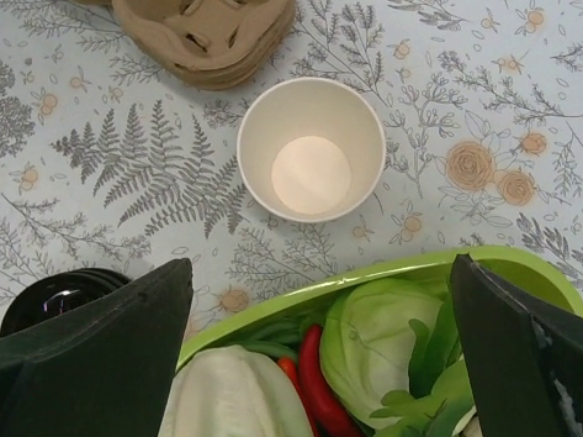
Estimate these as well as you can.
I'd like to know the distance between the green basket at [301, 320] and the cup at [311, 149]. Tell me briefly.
About 134 mm.

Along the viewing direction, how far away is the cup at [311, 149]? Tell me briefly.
Approximately 377 mm.

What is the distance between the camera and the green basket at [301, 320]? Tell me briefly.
Maybe 317 mm.

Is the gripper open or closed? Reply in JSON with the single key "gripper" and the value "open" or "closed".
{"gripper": "open"}

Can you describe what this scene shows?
A white cup stands on a pale surface printed with ferns, flowers and bees, with a brown molded cardboard-like item above it. Below is a green container holding vegetable-like items, including a pale green cabbage and a red pepper, and a shiny black object sits at the left. Two dark gripper fingers reach in from the lower left and lower right.

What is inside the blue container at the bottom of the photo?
The container is green, not blue, and it holds vegetable-like items such as a cabbage and a red pepper.

